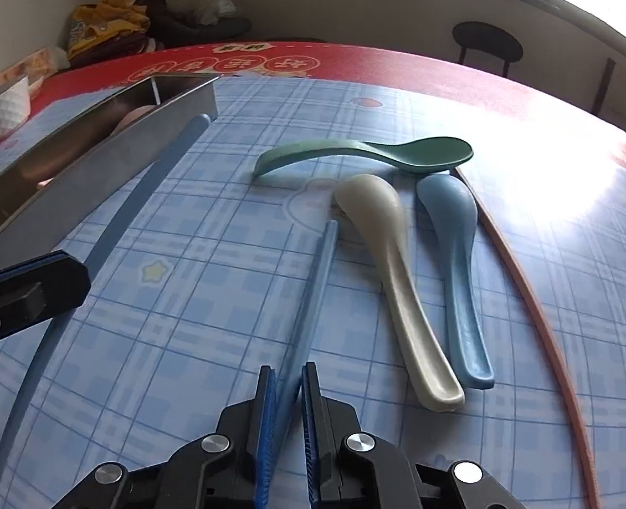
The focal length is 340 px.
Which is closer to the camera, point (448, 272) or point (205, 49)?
point (448, 272)

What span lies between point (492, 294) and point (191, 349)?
0.476ft

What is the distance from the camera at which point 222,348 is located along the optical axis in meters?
0.134

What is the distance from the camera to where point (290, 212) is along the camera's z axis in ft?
0.628

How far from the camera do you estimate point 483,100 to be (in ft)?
1.139

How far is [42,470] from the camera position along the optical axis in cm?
8.8

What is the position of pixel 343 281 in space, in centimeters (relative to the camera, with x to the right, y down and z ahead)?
(1.4, 1.2, 15.9)

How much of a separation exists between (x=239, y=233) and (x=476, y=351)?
12.9cm

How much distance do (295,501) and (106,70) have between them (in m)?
0.697

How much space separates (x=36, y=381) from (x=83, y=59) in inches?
35.43

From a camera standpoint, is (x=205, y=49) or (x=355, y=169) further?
(x=205, y=49)

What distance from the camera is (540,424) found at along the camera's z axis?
110mm

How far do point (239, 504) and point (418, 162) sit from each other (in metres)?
0.209

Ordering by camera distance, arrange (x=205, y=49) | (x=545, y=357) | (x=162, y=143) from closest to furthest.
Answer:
(x=545, y=357)
(x=162, y=143)
(x=205, y=49)

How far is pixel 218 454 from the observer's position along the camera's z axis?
68mm

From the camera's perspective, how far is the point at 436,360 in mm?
122

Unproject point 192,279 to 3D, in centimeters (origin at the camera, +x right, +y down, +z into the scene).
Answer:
(-5.8, 1.1, 15.9)

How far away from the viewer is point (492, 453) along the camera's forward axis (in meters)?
0.104

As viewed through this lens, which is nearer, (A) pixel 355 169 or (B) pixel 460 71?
(A) pixel 355 169

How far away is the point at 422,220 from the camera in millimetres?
191

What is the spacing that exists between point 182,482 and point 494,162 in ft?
0.939

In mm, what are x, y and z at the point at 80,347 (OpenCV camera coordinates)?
(-110, 41, 130)

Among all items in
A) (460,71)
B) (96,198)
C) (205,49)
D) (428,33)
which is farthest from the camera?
(428,33)
